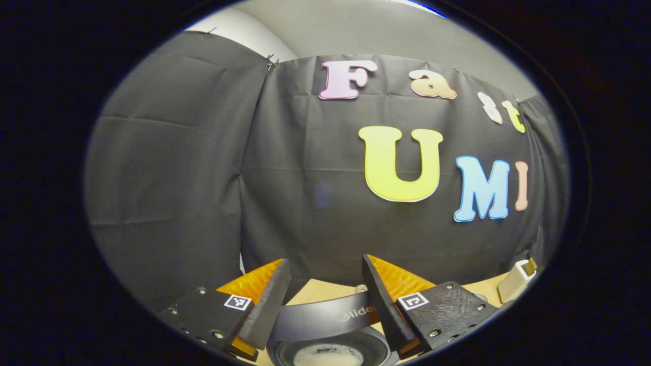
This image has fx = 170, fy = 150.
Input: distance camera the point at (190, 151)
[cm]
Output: 47.2 centimeters.
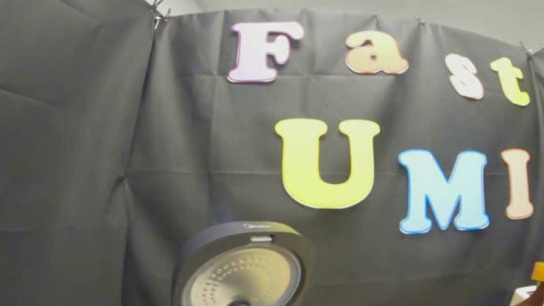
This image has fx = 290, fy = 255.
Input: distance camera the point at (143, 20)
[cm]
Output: 113.0 centimeters.
